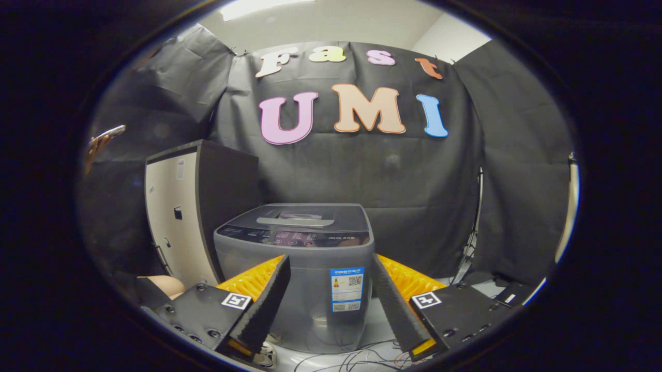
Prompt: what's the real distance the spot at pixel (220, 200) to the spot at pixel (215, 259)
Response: 185 mm

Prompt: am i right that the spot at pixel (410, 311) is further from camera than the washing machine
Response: no

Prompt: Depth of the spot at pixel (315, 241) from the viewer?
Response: 327 mm

